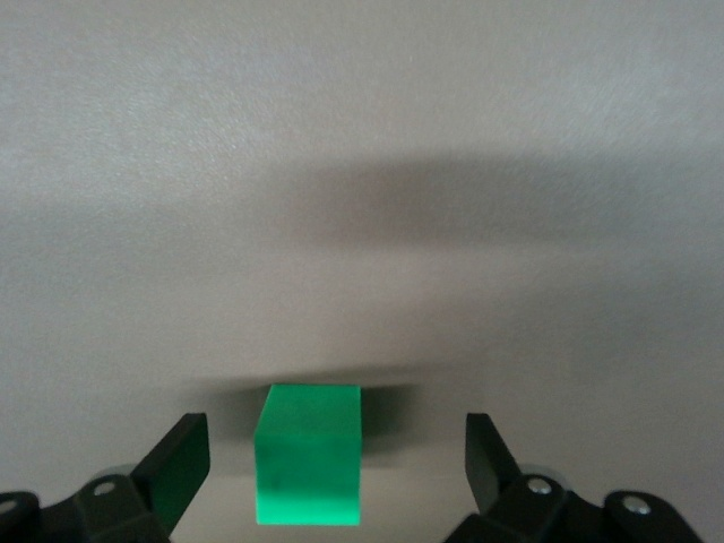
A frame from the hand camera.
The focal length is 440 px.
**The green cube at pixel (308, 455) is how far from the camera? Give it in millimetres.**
I'd say 132 millimetres.

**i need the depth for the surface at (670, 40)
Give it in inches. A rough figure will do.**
Around 5 inches.

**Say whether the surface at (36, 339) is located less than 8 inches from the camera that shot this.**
Yep.

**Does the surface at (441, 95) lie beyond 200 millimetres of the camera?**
Nope.

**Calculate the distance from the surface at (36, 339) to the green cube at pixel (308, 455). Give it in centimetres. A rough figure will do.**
Just about 11 centimetres.

